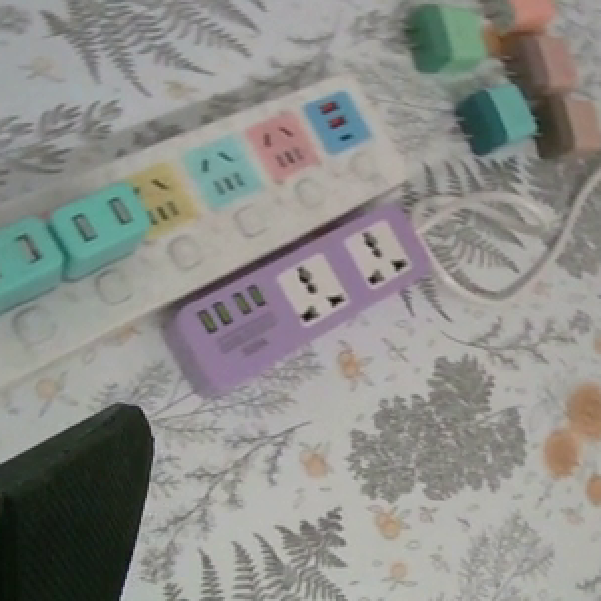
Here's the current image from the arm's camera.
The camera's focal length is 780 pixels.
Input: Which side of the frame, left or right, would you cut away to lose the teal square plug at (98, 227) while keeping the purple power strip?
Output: left
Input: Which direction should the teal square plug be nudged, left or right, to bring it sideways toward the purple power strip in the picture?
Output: right
